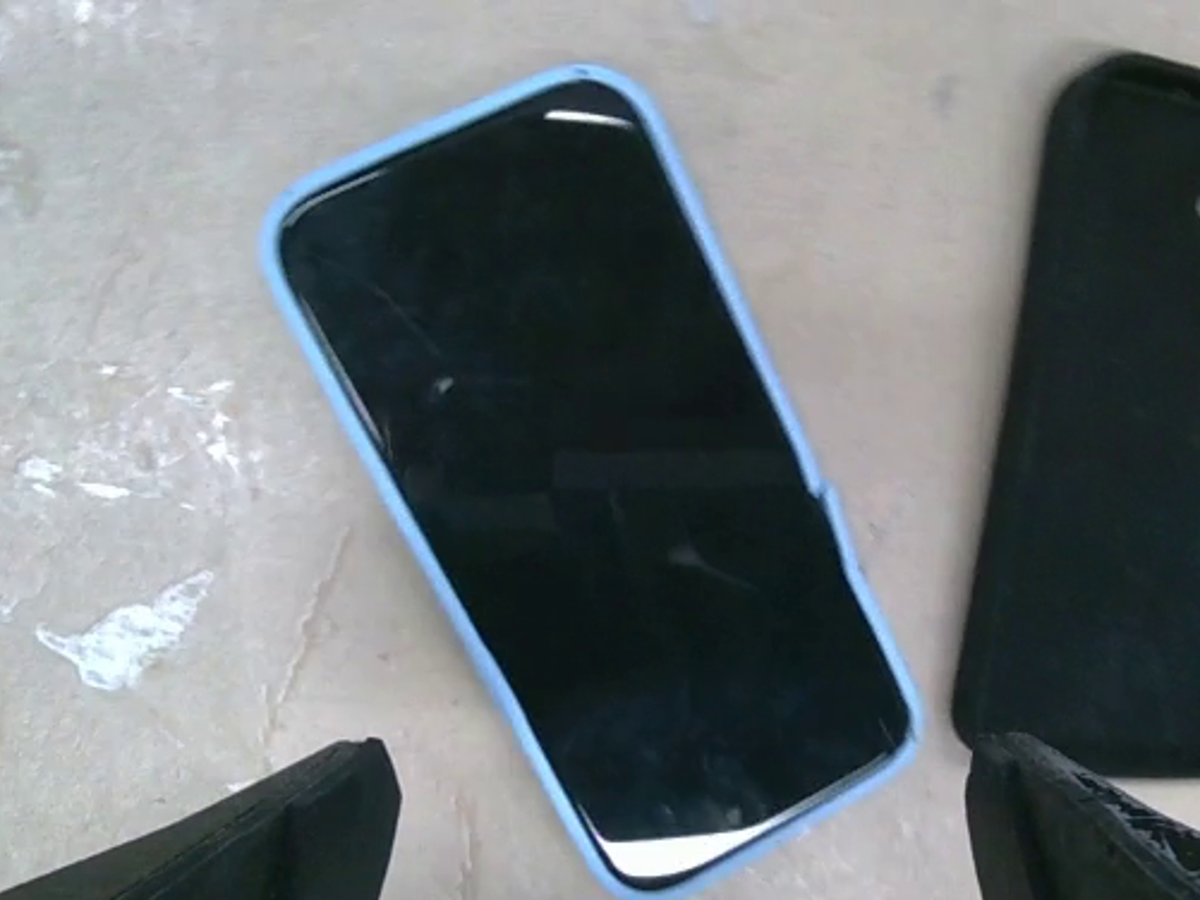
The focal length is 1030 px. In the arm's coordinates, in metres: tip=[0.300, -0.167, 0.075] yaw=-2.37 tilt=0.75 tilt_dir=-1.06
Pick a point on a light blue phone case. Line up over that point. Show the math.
Light blue phone case: at (583, 479)
Where the gripper would land: (633, 685)
Error right in the picture ≈ -0.010 m
Error up in the picture ≈ 0.039 m
Picture right, in the arm's axes = (cos(yaw), sin(yaw)) = (cos(-2.37), sin(-2.37)) = (-0.717, -0.697)
Picture up, in the arm's axes = (-sin(yaw), cos(yaw)) = (0.697, -0.717)
Move = error right × picture right + error up × picture up = -0.010 × (-0.717, -0.697) + 0.039 × (0.697, -0.717) = (0.034, -0.021) m
New position = tip + move = (0.300, -0.167) + (0.034, -0.021) = (0.334, -0.188) m
Distance to move = √(0.034² + (-0.021)²) = 0.040 m
Lined up before moving (within 0.02 m)? 0.040 ≥ 0.02, so no
